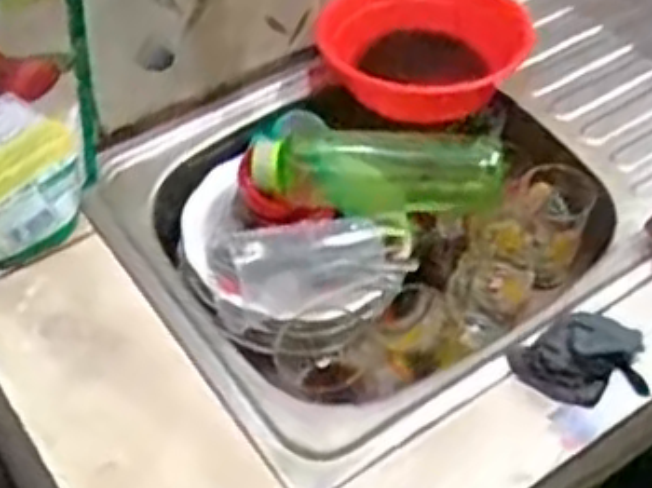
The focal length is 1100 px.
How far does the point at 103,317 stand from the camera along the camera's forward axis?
0.888 metres

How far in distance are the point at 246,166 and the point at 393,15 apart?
23.6cm

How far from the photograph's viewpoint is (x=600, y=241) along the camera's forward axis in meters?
1.011

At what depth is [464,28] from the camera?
3.491 ft

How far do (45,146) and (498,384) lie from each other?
1.344 ft

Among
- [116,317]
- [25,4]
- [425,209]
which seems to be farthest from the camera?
[425,209]

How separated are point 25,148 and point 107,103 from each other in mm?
108

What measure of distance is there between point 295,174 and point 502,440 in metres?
0.312

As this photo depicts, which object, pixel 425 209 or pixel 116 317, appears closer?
pixel 116 317

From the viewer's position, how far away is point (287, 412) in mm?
845

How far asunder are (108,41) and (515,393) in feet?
1.473

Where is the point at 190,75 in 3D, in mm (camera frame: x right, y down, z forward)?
(-124, -155, 1008)

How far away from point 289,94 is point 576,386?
1.314 ft

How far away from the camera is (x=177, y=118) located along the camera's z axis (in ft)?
3.319

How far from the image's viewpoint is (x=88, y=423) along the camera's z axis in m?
0.828

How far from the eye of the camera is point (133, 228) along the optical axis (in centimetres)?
96.3

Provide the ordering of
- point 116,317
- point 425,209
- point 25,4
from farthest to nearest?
point 425,209
point 116,317
point 25,4

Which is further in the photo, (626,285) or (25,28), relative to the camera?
(626,285)

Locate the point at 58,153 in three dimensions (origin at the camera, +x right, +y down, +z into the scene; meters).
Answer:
(-0.218, -0.074, 0.907)

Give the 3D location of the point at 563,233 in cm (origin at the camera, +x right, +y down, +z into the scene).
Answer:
(21.8, -1.0, 100.5)

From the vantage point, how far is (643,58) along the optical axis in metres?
1.113

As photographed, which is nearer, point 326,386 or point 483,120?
point 326,386

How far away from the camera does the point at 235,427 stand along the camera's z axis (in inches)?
32.74
